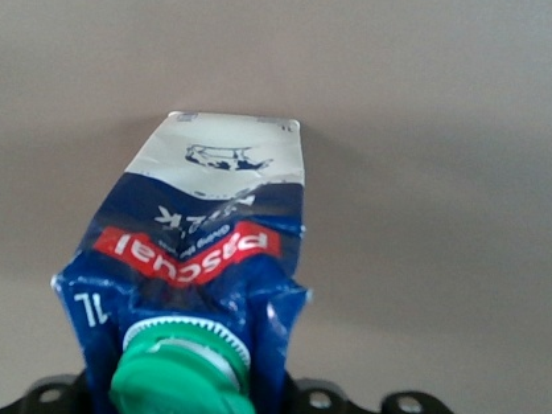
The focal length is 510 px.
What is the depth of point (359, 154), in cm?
29.6
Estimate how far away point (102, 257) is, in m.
0.124
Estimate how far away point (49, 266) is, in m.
0.324
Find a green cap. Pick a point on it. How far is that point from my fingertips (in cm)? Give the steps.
Where the fingertips would meet: at (193, 356), depth: about 16.4 cm
Green cap: at (180, 382), depth: about 10.7 cm
Forward = object depth - fingertip depth = 10.7 - 16.4 = -5.7 cm
Right of the fingertips: about 0.1 cm
Down from the fingertips: about -1.5 cm
Total distance = sqrt(forward^2 + right^2 + down^2) = sqrt((-5.7)^2 + 0.1^2 + (-1.5)^2) = 5.9 cm
